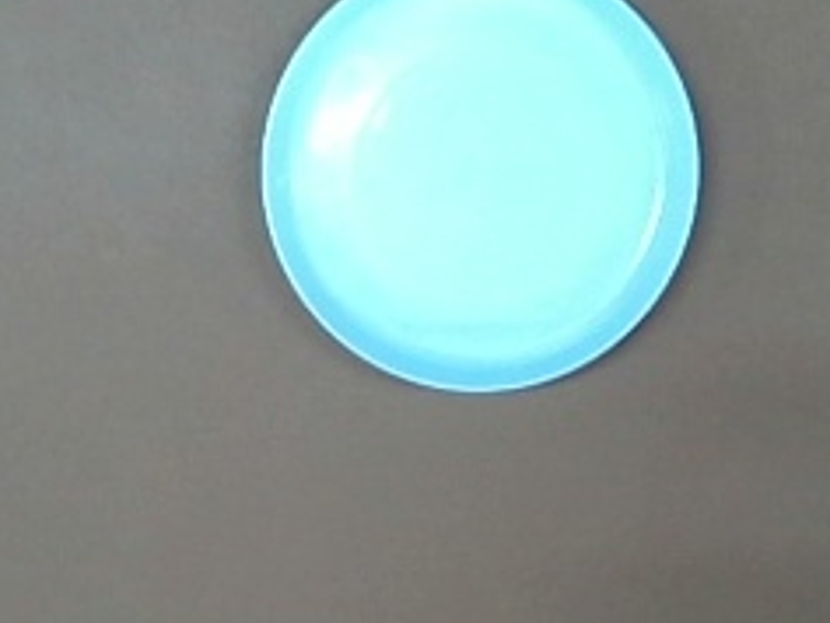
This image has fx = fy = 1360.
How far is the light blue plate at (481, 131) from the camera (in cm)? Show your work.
Physical size ~ 18.5 cm
Opposite edges: (264, 169), (698, 169)
Size in pixels = 698 - 264 = 434 px
Depth = focal length * physical size / size in pixels = 1360 * 18.5 / 434 = 58.0 cm
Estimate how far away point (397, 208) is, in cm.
59.1
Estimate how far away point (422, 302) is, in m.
0.60
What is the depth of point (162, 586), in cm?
63.4
